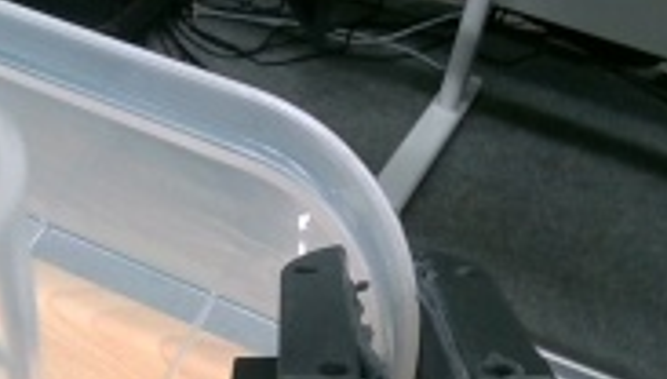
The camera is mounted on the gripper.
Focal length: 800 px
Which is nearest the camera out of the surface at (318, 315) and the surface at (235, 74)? the surface at (318, 315)
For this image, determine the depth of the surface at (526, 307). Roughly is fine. 1.2 m
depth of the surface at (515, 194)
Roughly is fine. 1.4 m
